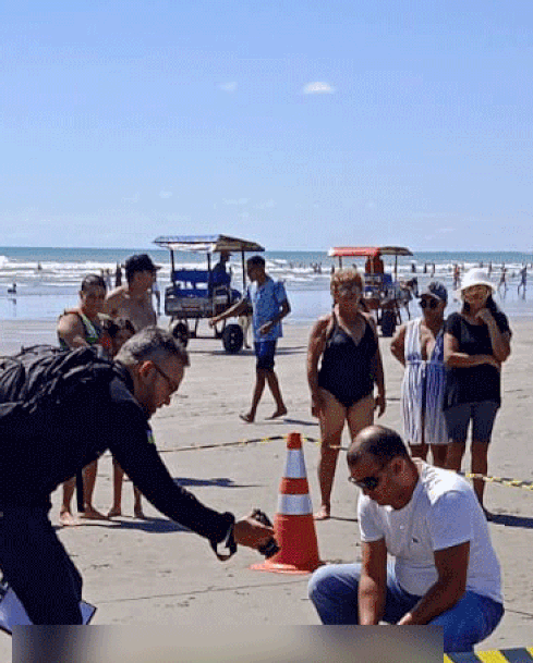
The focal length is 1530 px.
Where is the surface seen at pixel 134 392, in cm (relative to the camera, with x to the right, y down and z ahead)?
(-45, 21, 523)

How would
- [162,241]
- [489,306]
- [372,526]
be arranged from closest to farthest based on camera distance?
1. [372,526]
2. [489,306]
3. [162,241]

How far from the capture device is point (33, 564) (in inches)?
204

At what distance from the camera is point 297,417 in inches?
722

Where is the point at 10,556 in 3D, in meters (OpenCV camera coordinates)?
(-0.87, 0.77, 5.19)

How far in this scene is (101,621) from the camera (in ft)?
24.9

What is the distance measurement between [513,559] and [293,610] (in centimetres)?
202

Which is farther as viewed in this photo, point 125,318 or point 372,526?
point 125,318

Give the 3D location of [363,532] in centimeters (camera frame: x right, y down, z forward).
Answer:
(38, 79, 600)

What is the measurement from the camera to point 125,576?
891 centimetres

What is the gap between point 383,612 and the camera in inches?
240

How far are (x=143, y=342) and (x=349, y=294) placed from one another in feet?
17.7

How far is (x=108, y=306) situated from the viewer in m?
11.6

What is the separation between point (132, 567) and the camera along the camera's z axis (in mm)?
9199

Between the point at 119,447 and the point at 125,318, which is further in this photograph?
the point at 125,318

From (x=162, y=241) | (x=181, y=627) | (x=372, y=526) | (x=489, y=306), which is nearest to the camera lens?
(x=181, y=627)

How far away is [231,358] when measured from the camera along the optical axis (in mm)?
28679

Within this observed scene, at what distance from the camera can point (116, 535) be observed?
10.4m

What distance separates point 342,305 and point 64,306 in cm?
4257

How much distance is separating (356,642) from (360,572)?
136 cm

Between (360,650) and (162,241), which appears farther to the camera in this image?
(162,241)

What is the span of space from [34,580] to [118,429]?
671 millimetres

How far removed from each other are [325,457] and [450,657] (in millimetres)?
4947
